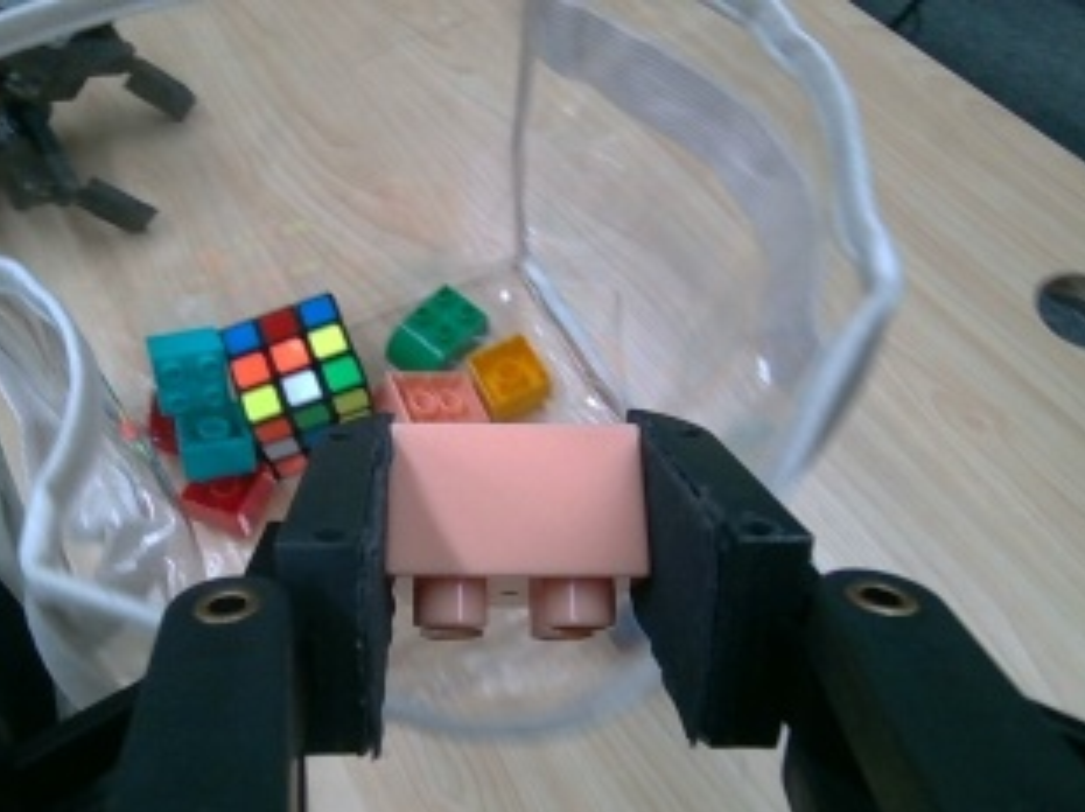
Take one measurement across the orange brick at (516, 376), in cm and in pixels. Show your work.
Actual size ≈ 3.4 cm
Edge pixels: (482, 391), (546, 364)
Apparent size = √((546 − 482)² + (391 − 364)²) = 69 px
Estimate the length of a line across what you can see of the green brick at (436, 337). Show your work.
Actual size ≈ 3.2 cm
Edge pixels: (415, 312), (456, 360)
Apparent size = √((456 − 415)² + (360 − 312)²) = 63 px
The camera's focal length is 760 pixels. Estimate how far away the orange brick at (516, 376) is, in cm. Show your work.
Depth = focal length × actual size / apparent size = 760 × 3.4 / 69 = 37.4 cm
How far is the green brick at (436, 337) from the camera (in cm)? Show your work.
Depth = focal length × actual size / apparent size = 760 × 3.2 / 63 = 38.6 cm
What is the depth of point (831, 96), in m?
0.198
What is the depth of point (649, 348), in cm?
39.7
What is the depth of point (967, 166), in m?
0.440
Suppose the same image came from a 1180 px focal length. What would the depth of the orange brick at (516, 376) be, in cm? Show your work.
Depth = focal length × actual size / apparent size = 1180 × 3.4 / 69 = 58.1 cm
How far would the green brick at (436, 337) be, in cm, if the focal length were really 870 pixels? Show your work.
Depth = focal length × actual size / apparent size = 870 × 3.2 / 63 = 44.2 cm
